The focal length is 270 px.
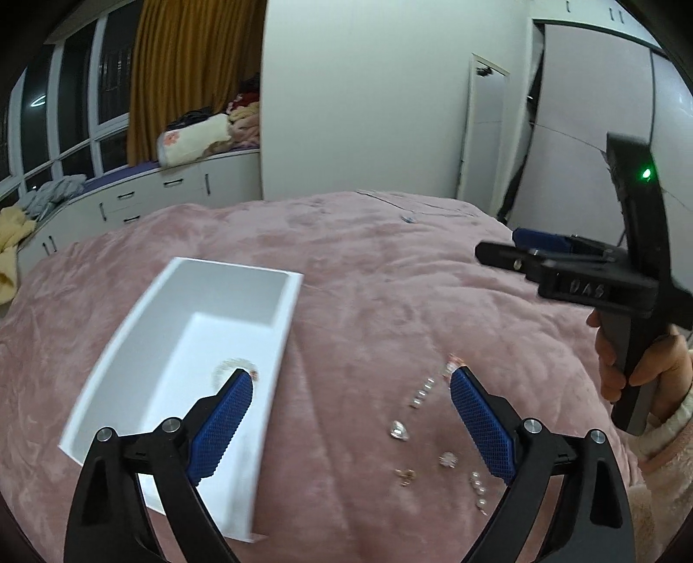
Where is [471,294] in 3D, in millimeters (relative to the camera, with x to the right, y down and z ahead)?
(239, -10, 484)

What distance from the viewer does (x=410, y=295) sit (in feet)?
1.55

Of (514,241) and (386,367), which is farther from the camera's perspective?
(386,367)

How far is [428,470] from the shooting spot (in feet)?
0.81

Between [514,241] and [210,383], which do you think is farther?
[210,383]

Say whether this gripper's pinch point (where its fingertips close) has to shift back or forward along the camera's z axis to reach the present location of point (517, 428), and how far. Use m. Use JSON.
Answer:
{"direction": "back", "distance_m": 0.063}

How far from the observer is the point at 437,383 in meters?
0.34

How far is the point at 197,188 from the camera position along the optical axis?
129.7cm

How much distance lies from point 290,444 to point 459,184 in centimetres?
174.5

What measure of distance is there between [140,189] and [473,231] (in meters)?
1.75

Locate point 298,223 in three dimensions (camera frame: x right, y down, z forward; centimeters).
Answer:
(-12.6, -18.6, 62.9)

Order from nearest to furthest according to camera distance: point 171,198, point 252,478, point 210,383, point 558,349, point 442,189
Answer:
1. point 252,478
2. point 210,383
3. point 558,349
4. point 171,198
5. point 442,189

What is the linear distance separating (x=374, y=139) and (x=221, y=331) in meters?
1.25

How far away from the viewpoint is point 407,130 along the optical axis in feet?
3.99

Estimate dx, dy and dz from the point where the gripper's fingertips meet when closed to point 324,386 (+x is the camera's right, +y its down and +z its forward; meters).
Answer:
(-0.031, 0.075, 0.188)

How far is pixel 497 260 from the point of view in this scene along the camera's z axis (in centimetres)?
15.8

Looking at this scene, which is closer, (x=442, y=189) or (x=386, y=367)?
(x=386, y=367)

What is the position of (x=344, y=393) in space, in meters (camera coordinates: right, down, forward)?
(-0.006, 0.116, 0.314)

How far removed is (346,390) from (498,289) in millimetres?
389

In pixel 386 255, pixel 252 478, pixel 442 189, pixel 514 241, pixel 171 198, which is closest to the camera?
pixel 252 478

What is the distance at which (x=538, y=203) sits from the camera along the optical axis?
57.19 inches

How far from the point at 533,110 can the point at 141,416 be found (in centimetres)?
244.2

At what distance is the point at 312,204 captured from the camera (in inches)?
29.20

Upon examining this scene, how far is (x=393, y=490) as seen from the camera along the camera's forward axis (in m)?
0.23

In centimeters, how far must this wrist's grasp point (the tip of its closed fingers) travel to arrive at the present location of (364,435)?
19.0

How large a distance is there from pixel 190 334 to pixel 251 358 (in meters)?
0.11

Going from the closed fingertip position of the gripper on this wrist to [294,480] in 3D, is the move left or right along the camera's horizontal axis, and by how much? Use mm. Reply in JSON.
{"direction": "left", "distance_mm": 57}
